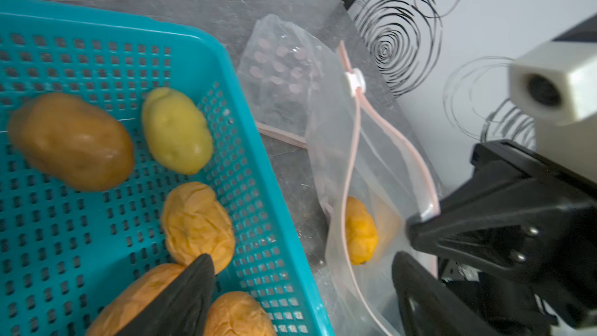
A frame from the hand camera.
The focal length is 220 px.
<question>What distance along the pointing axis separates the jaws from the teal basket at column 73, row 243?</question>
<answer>roughly 71 millimetres</answer>
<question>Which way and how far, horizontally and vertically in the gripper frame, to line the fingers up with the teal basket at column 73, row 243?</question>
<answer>199 millimetres to the left; 73 millimetres down</answer>
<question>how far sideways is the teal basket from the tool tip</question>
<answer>199 millimetres to the left</answer>
